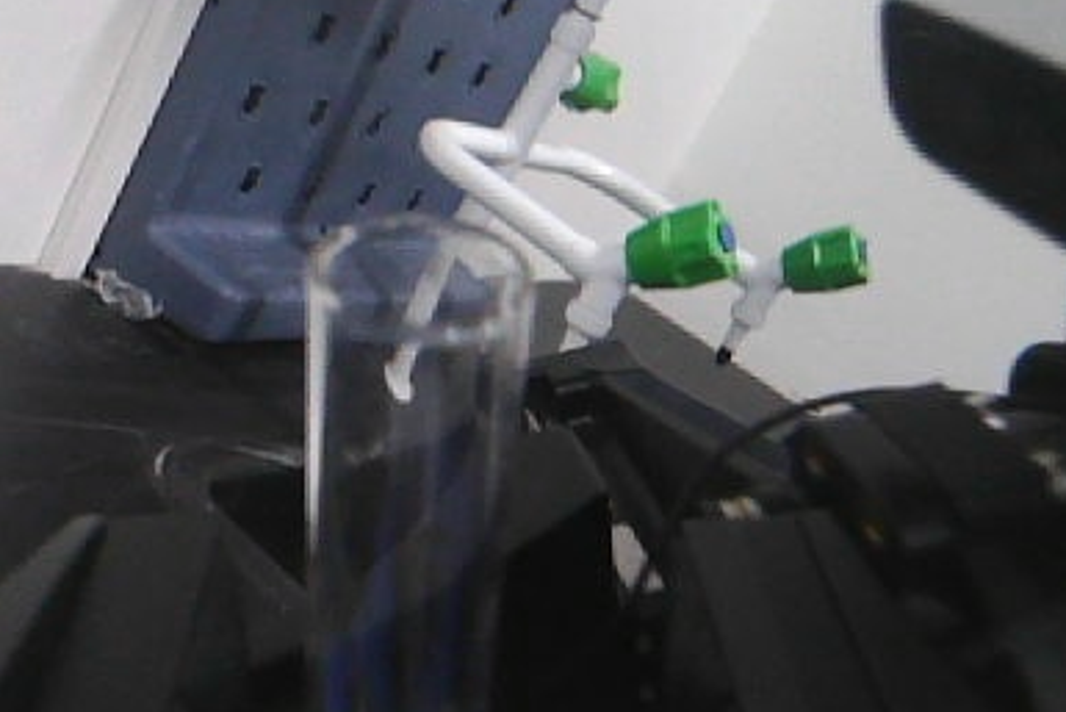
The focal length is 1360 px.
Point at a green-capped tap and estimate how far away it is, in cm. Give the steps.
Location: (685, 250)
Endpoints: (627, 261), (732, 235)
Span in pixels = √((732 − 627)² + (261 − 235)²) = 108 px
Actual span ≈ 5.3 cm
Distance = focal length × actual span / span in pixels = 1360 × 5.3 / 108 = 66.7 cm
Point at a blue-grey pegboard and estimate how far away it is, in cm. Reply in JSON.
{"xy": [328, 42], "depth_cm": 87.7}
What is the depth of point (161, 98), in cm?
81.0
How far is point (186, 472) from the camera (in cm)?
69.3
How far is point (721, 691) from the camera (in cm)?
9.0
